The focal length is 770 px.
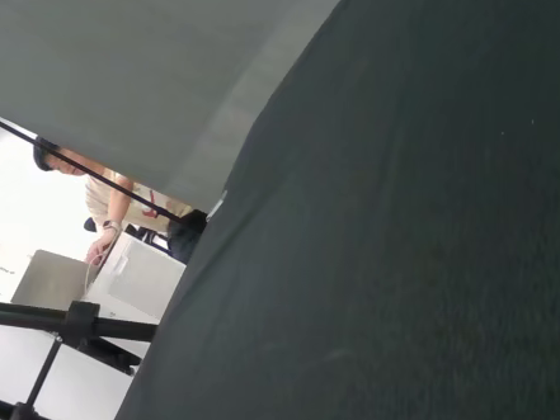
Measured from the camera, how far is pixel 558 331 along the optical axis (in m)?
0.172

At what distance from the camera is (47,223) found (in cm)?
664.5

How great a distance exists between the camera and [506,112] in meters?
0.265

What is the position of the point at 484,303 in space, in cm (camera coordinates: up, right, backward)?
(-2.5, 5.5, -20.8)

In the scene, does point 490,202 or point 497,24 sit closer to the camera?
point 490,202

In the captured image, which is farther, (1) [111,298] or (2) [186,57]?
(1) [111,298]

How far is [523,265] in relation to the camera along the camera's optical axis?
200 millimetres

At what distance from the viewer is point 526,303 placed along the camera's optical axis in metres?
0.190

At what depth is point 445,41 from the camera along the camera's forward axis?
0.381 m

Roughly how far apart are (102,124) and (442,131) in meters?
1.250

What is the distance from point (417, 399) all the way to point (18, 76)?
52.76 inches

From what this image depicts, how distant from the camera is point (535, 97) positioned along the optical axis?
0.250 meters

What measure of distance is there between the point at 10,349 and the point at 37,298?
0.572 m

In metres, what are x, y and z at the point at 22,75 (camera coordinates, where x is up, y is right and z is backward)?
(0.245, -0.468, -1.412)

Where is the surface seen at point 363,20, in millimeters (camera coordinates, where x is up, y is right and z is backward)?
(157, 69, -641)

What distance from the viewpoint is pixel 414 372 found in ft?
0.735

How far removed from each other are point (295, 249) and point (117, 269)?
2492 mm

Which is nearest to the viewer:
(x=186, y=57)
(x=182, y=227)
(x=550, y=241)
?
(x=550, y=241)

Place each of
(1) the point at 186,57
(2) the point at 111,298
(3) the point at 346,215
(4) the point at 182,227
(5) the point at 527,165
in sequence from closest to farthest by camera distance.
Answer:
(5) the point at 527,165 → (3) the point at 346,215 → (1) the point at 186,57 → (2) the point at 111,298 → (4) the point at 182,227

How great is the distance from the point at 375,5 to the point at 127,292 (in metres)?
2.304

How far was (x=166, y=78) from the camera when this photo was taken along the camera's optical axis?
1.352 metres

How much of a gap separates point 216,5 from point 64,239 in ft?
18.611
